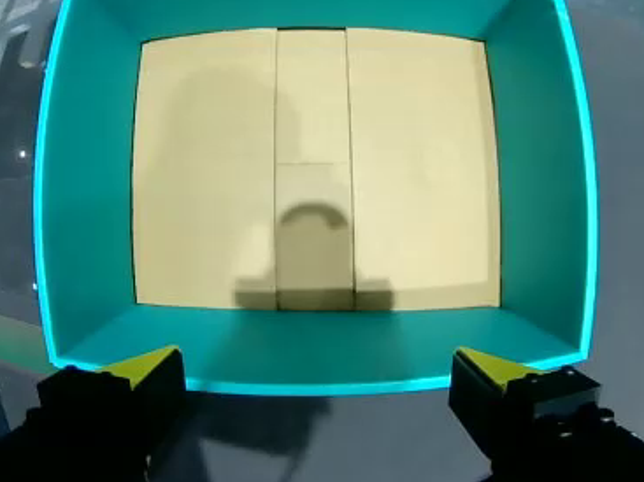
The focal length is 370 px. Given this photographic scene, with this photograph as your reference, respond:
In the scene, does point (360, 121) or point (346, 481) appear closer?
point (360, 121)

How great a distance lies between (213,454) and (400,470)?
20.6 cm

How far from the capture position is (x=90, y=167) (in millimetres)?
254

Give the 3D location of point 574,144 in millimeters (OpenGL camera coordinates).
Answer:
(170, 63, -202)

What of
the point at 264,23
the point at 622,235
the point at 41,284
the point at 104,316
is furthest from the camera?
the point at 622,235

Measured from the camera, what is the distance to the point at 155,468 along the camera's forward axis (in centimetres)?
35.0

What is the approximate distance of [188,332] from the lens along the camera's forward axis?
0.270 meters

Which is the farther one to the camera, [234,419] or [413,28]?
[234,419]

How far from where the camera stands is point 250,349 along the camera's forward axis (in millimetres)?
244

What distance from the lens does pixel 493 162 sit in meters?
0.323

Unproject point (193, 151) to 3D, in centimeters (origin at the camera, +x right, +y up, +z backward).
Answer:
(-11.9, 8.1, -32.2)

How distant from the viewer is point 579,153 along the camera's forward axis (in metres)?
0.197

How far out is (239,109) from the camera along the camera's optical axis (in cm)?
31.9

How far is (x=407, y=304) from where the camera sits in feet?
1.082

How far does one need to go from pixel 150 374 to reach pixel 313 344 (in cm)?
18.3

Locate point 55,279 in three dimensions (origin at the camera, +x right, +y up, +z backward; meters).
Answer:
(-0.185, -0.029, -0.208)

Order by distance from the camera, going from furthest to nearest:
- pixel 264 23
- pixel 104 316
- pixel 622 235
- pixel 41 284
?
pixel 622 235 > pixel 264 23 > pixel 104 316 > pixel 41 284

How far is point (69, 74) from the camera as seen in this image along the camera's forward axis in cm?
20.8

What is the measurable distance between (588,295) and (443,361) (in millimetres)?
108

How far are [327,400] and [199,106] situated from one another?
308 mm

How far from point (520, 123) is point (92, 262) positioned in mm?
373

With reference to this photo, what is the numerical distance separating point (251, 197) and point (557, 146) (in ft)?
0.835
